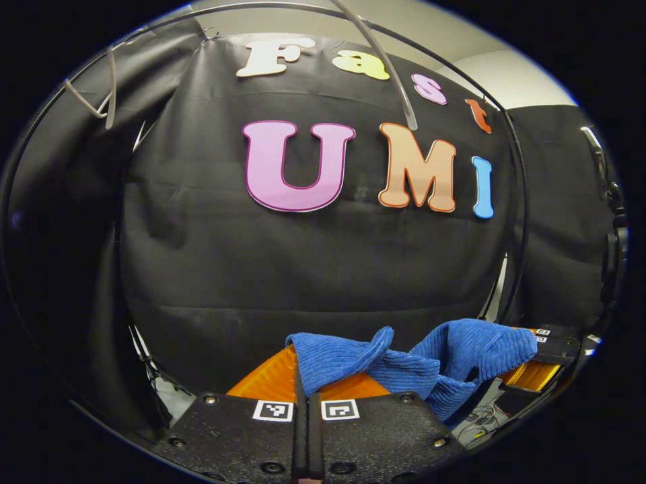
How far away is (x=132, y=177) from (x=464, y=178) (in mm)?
1038

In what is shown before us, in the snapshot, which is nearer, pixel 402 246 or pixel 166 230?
pixel 166 230

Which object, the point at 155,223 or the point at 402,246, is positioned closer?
the point at 155,223

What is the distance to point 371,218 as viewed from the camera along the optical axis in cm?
54.9

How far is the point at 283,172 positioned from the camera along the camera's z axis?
49.8 cm

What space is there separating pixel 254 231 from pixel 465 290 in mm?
720

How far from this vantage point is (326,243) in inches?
20.74

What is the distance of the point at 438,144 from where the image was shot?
580 millimetres

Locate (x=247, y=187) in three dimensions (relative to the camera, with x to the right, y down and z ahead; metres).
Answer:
(-0.178, -0.149, 0.479)

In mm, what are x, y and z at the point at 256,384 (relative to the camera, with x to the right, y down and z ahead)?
(-31, 80, 80)

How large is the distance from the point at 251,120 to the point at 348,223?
41.0cm

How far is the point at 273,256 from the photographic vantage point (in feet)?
1.64

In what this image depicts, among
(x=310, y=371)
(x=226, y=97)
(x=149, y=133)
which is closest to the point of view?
(x=310, y=371)

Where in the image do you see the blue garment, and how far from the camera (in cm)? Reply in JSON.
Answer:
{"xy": [415, 366], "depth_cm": 10.1}

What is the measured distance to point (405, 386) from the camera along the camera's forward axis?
0.311 ft

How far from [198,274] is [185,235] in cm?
11.3

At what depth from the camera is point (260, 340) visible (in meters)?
0.49

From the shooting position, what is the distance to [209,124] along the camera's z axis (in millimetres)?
437
